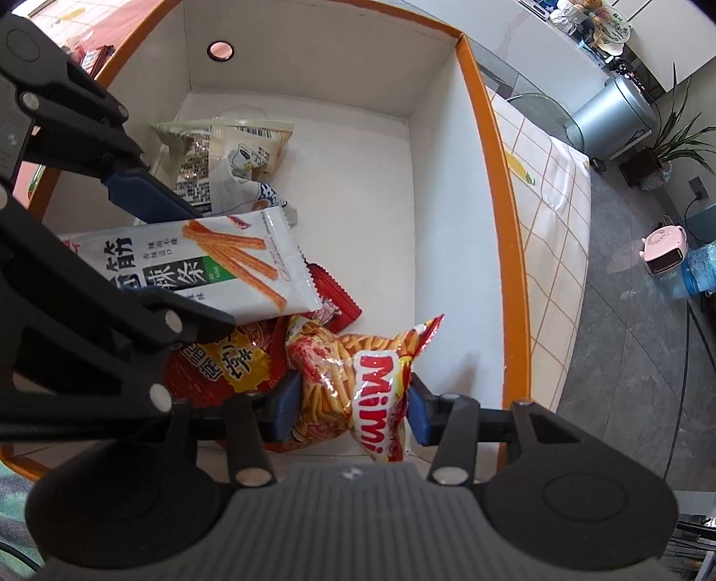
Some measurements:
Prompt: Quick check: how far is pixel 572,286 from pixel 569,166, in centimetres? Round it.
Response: 18

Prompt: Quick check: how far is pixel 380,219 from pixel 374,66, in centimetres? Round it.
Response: 13

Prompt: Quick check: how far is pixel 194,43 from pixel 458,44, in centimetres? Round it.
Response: 21

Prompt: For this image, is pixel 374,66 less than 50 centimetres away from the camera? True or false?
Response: true

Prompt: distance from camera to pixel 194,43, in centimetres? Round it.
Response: 18

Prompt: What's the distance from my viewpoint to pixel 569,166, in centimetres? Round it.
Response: 36

